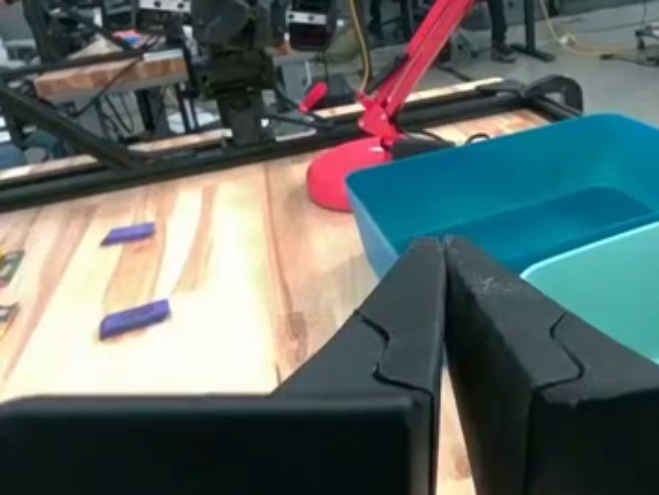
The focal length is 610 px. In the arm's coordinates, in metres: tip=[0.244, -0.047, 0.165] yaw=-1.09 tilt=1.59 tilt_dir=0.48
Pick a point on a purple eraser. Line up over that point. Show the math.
Purple eraser: at (144, 316)
Where the gripper would land: below the image
Offset right in the image ≈ -0.219 m
Offset up in the image ≈ 0.288 m
Image right, in the arm's axes = (cos(yaw), sin(yaw)) = (cos(-1.09), sin(-1.09)) = (0.462, -0.887)
Image up, in the arm's axes = (-sin(yaw), cos(yaw)) = (0.887, 0.462)
Move = offset right * image right + offset up * image up = -0.219 * (0.462, -0.887) + 0.288 * (0.887, 0.462) = (0.154, 0.327) m
Target = tip + move = (0.244, -0.047) + (0.154, 0.327) = (0.398, 0.280) m
Distance to move = sqrt(0.154^2 + 0.327^2) = 0.361 m
Lined up before moving (within 0.02 m)? 0.361 >= 0.02, so no
